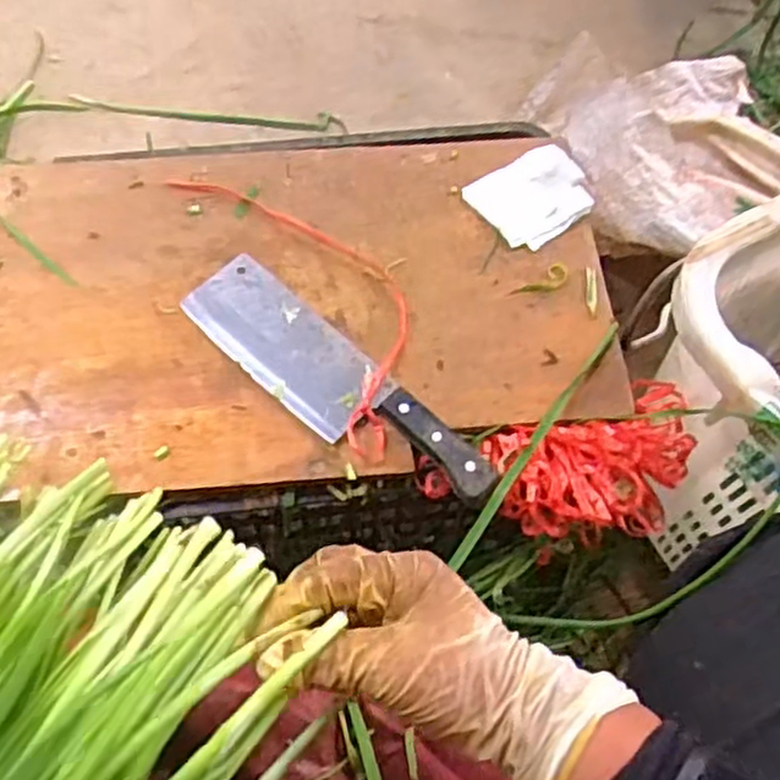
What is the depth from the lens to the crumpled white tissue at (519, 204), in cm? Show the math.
Edge pixels: (490, 225), (579, 166)
True span across the line of sight ≈ 9.0 cm
Span in pixels = √((579 − 490)² + (225 − 166)²) = 107 px
Focal length ≈ 810 px
Depth = focal length × true span / span in pixels = 810 × 9.0 / 107 = 68.1 cm
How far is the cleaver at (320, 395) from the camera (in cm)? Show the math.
Edge pixels: (208, 278), (474, 505)
True span across the line of sight ≈ 26.0 cm
Span in pixels = √((474 − 208)² + (505 − 278)²) = 350 px
Depth = focal length × true span / span in pixels = 810 × 26.0 / 350 = 60.2 cm
